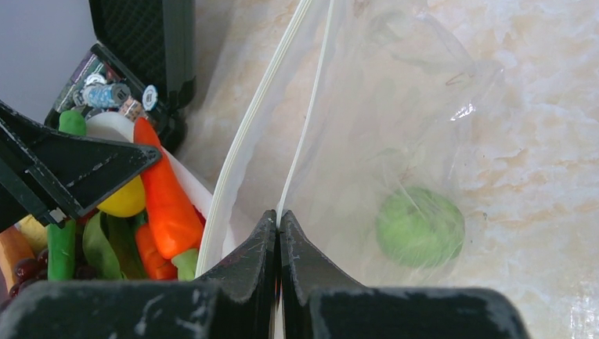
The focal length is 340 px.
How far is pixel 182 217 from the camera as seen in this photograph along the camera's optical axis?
28.4 centimetres

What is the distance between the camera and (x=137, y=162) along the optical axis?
283 millimetres

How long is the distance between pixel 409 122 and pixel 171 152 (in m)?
0.364

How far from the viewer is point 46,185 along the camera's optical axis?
0.231 meters

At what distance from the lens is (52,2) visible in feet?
2.385

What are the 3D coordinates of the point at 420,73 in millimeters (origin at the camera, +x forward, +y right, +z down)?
(384, 135, -108)

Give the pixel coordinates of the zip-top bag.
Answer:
(395, 96)

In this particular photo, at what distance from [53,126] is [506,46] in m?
0.772

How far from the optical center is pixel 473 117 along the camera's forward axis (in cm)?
35.3

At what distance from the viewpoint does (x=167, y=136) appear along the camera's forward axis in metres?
0.510

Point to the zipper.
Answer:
[257, 103]

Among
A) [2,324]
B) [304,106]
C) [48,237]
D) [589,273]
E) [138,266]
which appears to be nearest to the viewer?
[2,324]

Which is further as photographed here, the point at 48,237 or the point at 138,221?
the point at 138,221

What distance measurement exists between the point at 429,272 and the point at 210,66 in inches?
17.77

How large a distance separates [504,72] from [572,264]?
0.191 metres

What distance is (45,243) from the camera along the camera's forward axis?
38.7cm

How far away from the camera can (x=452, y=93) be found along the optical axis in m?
0.367

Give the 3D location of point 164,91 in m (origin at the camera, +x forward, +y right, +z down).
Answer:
(0.505, -0.204, -0.118)

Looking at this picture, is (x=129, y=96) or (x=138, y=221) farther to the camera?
(x=129, y=96)
